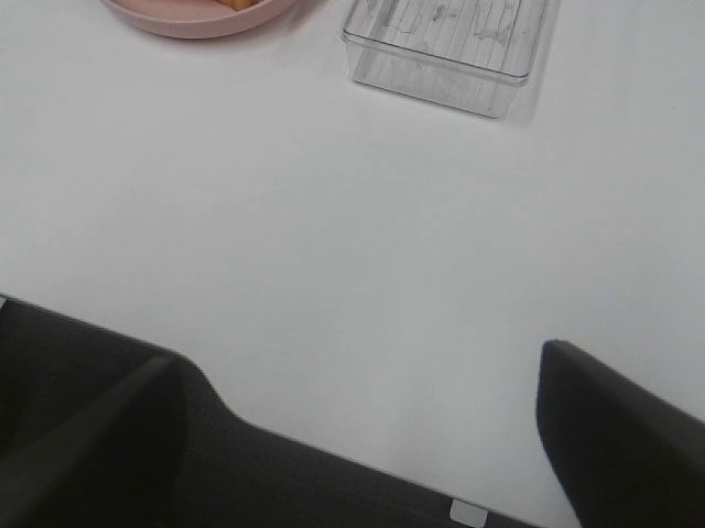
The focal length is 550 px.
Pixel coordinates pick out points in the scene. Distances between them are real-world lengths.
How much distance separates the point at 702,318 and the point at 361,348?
214mm

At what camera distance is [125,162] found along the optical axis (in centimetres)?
39.3

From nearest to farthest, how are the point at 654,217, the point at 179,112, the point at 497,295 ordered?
the point at 497,295
the point at 654,217
the point at 179,112

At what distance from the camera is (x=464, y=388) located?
32.7 centimetres

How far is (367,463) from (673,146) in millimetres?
312

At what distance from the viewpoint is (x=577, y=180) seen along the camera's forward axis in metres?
0.39

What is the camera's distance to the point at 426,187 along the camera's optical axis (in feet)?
1.27

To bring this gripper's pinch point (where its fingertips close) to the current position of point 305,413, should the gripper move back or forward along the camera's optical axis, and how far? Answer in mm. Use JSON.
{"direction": "forward", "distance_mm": 200}

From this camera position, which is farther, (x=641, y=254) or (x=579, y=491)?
(x=641, y=254)

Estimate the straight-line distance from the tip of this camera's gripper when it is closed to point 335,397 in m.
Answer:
0.21

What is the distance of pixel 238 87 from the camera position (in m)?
0.42

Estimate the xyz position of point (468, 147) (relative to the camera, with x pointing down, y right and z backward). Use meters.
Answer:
(-0.070, 0.084, -0.402)

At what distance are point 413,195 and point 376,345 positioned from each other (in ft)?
0.36

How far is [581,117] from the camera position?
1.361 ft

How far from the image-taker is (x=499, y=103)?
0.40 meters

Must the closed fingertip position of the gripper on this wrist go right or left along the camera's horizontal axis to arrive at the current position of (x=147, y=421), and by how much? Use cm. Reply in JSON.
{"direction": "left", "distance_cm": 3.7}

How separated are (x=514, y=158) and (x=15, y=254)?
0.35 meters

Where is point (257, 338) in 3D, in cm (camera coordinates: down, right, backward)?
(5.9, -5.9, -33.9)

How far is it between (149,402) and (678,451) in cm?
8.5

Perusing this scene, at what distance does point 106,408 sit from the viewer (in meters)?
0.09

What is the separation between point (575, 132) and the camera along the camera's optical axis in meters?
0.41

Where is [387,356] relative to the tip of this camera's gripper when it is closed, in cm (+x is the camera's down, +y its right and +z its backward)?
(3.8, 2.1, -21.4)

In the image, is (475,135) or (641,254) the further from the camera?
(475,135)

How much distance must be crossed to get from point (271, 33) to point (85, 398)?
11.85 inches

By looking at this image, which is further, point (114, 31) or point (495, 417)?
point (114, 31)

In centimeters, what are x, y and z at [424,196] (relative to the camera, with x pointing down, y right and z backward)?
(-3.3, 5.0, -38.4)

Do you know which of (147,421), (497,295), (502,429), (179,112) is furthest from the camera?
(179,112)
